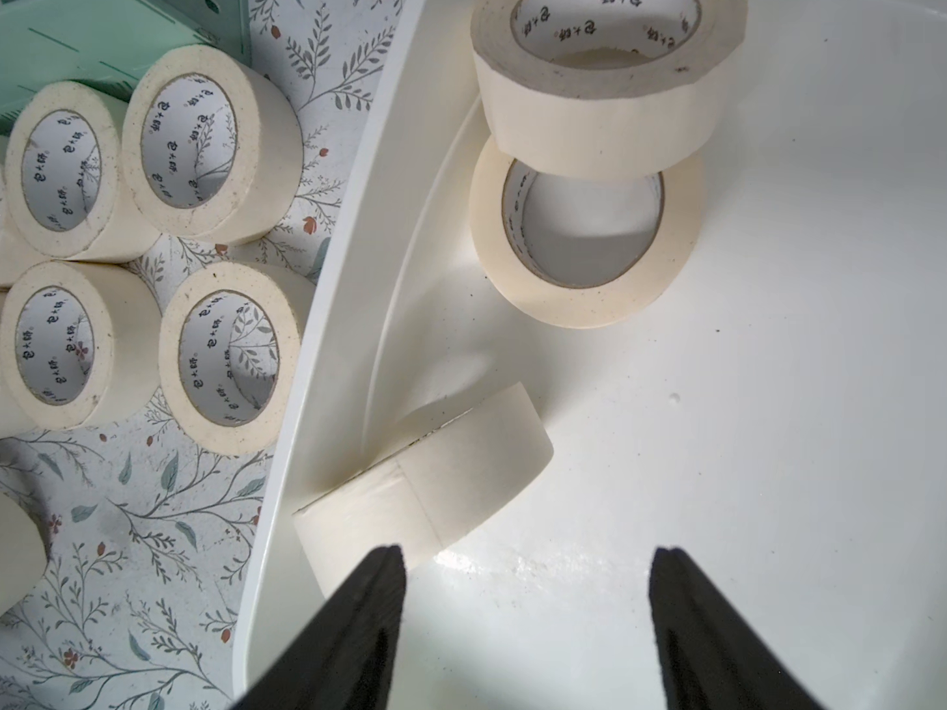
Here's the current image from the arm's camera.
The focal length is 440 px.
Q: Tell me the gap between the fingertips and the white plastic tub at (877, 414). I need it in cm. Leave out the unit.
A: 21.4
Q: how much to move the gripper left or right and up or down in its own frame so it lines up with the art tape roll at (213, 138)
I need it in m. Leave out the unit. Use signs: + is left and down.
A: (0.245, -0.057)
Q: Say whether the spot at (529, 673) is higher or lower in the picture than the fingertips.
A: lower
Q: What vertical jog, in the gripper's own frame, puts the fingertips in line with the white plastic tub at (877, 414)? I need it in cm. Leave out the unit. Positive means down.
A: 4.9
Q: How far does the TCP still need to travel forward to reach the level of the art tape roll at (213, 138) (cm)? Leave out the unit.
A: 28.9
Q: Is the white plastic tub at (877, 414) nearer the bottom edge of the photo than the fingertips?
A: no
